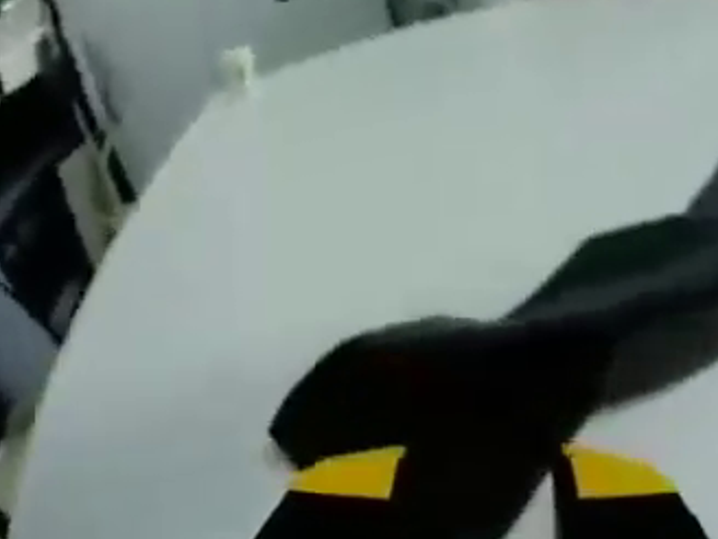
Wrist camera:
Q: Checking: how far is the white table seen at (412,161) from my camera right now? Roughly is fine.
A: About 0.32 m from the camera.
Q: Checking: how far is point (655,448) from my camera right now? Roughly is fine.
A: About 0.11 m from the camera.
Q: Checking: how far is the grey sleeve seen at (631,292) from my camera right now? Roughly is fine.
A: About 0.15 m from the camera.
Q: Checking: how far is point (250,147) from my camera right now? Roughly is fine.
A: About 0.48 m from the camera.
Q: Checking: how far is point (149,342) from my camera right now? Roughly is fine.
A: About 0.26 m from the camera.
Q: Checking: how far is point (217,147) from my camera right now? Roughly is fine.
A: About 0.54 m from the camera.
